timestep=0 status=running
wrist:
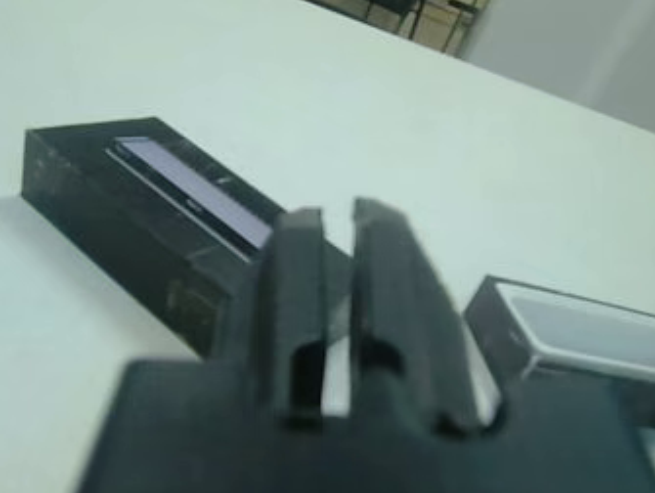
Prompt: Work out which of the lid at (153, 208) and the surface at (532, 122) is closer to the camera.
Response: lid at (153, 208)

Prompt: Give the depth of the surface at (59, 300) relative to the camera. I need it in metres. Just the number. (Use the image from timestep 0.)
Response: 0.170

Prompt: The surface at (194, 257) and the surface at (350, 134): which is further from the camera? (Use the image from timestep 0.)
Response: surface at (350, 134)

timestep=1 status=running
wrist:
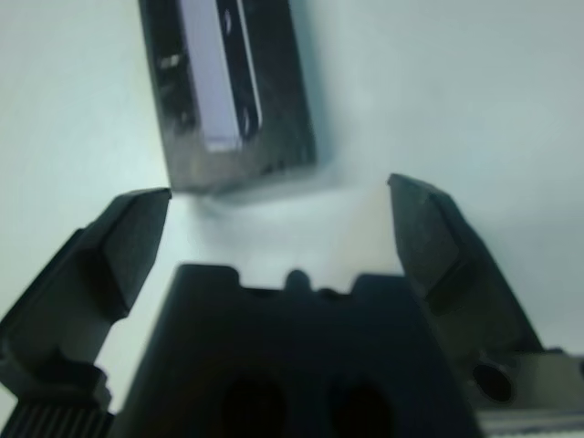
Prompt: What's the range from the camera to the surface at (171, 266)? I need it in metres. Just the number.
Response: 0.125

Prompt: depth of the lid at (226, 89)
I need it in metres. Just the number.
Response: 0.104

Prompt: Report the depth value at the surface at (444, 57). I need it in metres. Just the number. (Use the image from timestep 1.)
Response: 0.106

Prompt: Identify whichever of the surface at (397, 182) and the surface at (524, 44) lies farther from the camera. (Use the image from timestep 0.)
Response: surface at (524, 44)

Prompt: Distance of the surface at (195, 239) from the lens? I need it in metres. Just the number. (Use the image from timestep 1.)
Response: 0.123

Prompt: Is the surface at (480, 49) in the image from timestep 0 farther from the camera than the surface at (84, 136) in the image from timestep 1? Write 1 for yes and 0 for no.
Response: 1

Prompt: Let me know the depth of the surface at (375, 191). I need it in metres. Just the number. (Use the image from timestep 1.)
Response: 0.112

